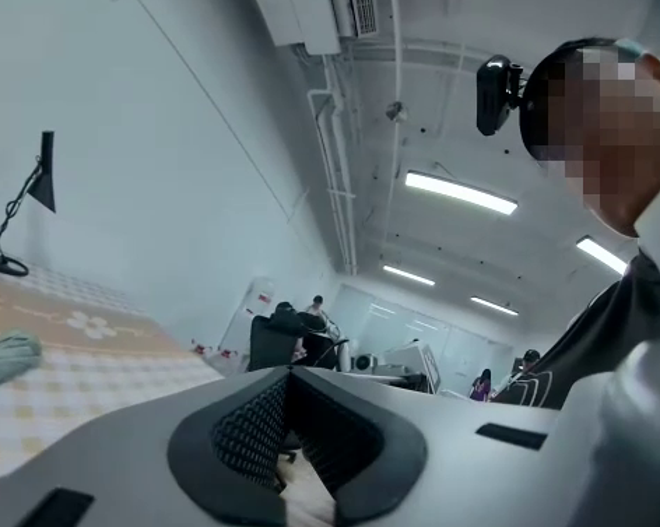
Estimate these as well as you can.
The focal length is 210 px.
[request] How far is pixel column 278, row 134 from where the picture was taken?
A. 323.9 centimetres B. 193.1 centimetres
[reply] B
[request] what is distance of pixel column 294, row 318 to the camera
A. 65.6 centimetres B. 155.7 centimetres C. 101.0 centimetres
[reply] B
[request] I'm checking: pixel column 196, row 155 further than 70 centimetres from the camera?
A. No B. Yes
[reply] B
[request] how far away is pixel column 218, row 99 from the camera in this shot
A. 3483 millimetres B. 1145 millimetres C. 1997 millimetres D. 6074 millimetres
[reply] B
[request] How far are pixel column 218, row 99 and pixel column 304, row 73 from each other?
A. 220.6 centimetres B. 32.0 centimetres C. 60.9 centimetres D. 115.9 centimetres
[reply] D
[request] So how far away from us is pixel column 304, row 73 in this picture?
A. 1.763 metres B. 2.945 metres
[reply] A
